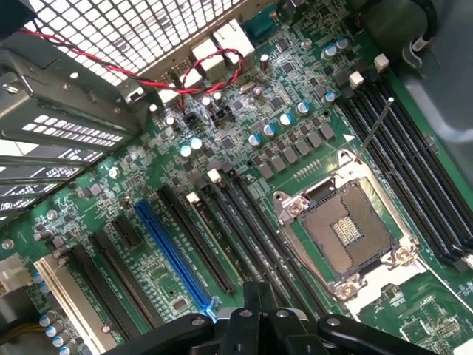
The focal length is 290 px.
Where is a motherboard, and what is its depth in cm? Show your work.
Pixel: (244, 126)
Opposite edges: (78, 177), (460, 177)
Apparent span = 460 - 78 = 382 px
Real span: about 28.5 cm
Depth = focal length * real span / apparent span = 290 * 28.5 / 382 = 21.6 cm
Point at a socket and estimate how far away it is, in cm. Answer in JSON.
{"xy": [347, 233], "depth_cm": 21.4}
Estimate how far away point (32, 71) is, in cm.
11.7
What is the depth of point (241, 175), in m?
0.217
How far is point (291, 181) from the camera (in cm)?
21.5
